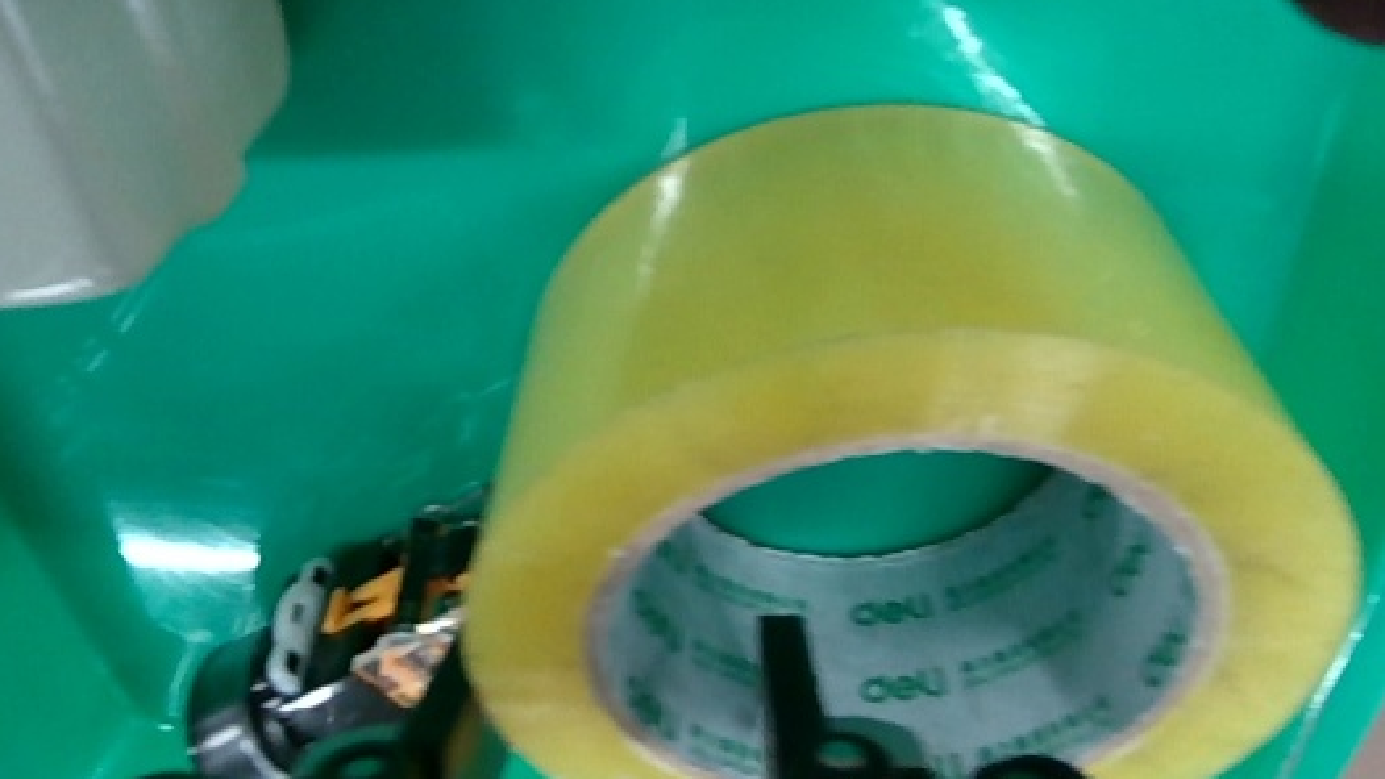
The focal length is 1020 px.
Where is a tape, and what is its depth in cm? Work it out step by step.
Pixel: (830, 288)
Opposite edges: (491, 512), (1290, 428)
Apparent span = √((1290 - 491)² + (512 - 428)²) = 803 px
True span ≈ 8.5 cm
Depth = focal length · true span / apparent span = 1020 · 8.5 / 803 = 10.8 cm
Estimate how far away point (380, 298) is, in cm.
15.4
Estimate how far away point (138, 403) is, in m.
0.168
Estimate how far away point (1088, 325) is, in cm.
10.1
